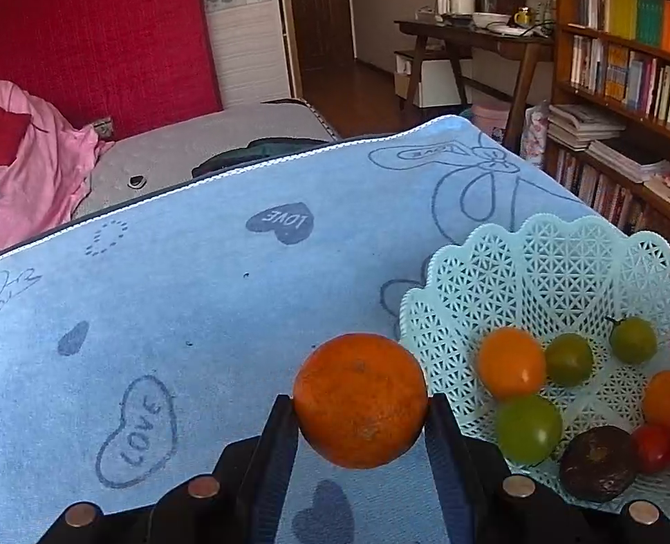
<question>How much farther than the spot at pixel (468, 211) is the spot at pixel (427, 150) from the camera, in centimeters?</question>
<answer>12.1</answer>
<question>How much farther than the spot at pixel (222, 435) is the spot at pixel (154, 55) from the camera, in centimeters?</question>
<answer>220.3</answer>
<question>How much farther than the spot at pixel (81, 491) is the spot at pixel (132, 162) from the camera, in centimeters?</question>
<answer>147.2</answer>
